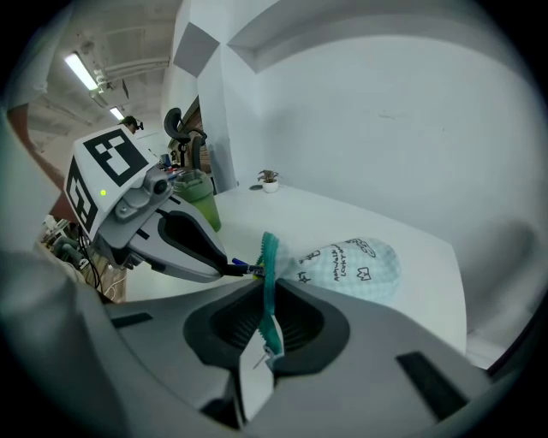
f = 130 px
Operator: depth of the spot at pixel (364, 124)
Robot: Around 316 millimeters.
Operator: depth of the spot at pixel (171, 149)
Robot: Around 3407 millimeters.
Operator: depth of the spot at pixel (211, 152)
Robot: Around 748 millimeters.
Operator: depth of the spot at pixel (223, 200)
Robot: Around 478 millimeters.
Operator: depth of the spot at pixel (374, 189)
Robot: Around 383 millimeters.
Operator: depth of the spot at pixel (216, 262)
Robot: Around 148 millimeters.
